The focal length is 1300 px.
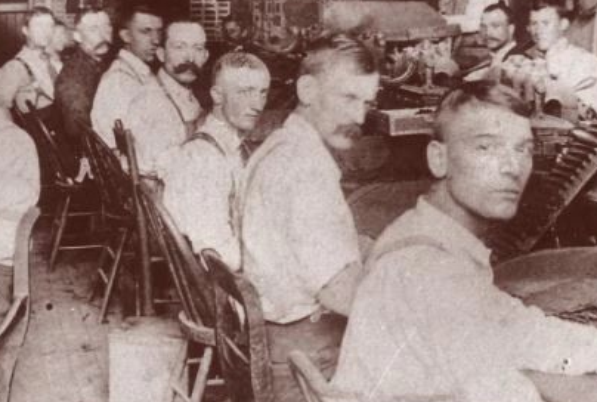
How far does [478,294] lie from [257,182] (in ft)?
4.37

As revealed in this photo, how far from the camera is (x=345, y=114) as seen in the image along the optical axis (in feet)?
11.3

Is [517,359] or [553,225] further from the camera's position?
[553,225]

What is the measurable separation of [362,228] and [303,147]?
2.66 feet

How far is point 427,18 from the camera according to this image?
5.58 metres

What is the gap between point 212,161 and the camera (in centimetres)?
422

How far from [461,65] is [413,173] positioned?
62cm

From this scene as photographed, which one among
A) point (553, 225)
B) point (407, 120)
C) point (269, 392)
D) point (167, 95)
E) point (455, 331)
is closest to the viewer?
point (455, 331)

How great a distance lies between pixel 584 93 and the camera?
4.23 m

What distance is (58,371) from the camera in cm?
484

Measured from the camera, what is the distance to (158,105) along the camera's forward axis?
5848 mm

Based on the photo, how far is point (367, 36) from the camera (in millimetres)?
5309

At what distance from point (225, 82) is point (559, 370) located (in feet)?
7.13

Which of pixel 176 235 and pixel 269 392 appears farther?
pixel 176 235

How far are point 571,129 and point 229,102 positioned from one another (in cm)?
121

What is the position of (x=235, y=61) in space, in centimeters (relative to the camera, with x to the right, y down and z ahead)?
(-21, -46, 425)

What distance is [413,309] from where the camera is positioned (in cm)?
214

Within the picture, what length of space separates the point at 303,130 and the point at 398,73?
5.60ft

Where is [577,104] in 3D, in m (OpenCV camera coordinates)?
(0.89, -0.31, 4.14)

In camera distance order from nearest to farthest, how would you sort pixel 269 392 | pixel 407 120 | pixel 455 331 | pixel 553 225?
pixel 455 331 → pixel 269 392 → pixel 553 225 → pixel 407 120

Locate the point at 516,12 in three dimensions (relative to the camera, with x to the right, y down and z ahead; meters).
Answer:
(0.83, -0.72, 4.96)

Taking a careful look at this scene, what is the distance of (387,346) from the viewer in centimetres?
217

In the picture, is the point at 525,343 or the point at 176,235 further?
the point at 176,235
